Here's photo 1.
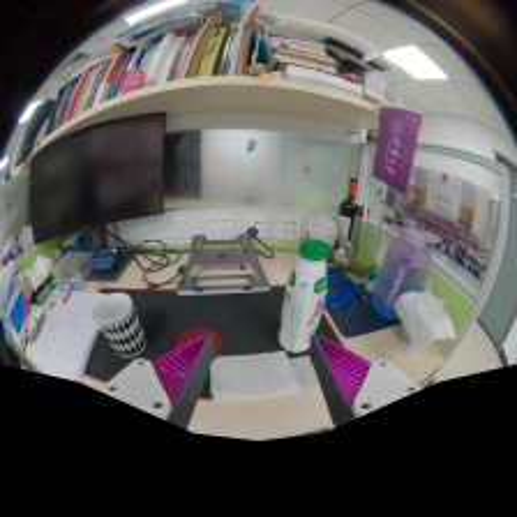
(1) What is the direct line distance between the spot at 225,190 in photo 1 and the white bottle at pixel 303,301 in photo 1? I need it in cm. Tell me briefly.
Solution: 49 centimeters
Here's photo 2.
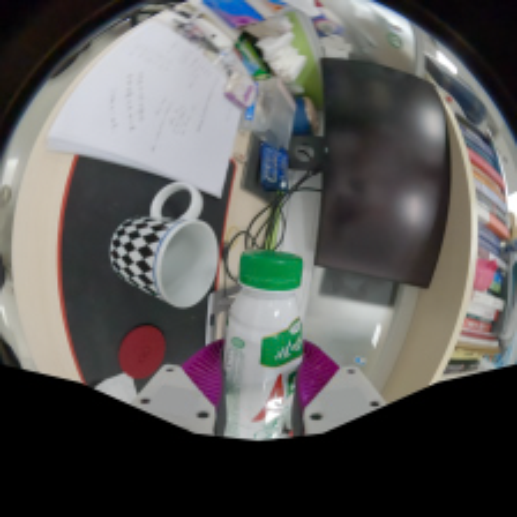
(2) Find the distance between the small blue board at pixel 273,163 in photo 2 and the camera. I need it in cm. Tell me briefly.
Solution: That's 43 centimeters.
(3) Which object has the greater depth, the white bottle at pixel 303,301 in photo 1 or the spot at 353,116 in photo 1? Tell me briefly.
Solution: The spot at 353,116 in photo 1 is the farther one.
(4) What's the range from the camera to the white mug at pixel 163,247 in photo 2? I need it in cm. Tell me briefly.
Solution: Roughly 13 centimeters from the viewpoint.
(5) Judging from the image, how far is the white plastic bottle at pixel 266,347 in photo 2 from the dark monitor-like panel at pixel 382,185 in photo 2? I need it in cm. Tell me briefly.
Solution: It's about 45 centimeters.
